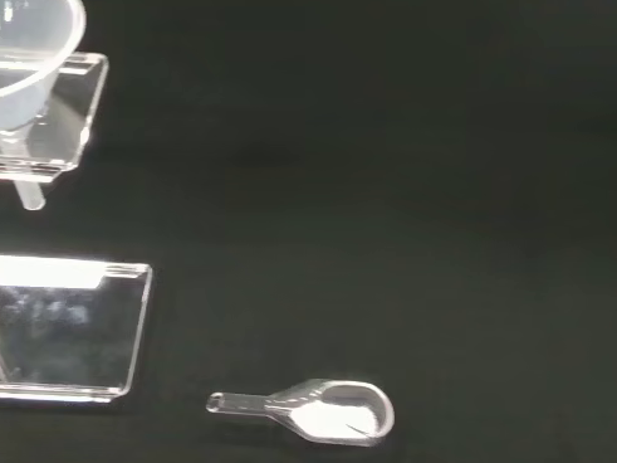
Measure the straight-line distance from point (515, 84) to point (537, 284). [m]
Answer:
0.217
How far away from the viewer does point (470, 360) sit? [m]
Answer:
0.488
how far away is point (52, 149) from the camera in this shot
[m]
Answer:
0.330
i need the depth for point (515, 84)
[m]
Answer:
0.669
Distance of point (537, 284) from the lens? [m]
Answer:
0.530
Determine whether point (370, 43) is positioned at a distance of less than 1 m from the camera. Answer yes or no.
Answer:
Yes.
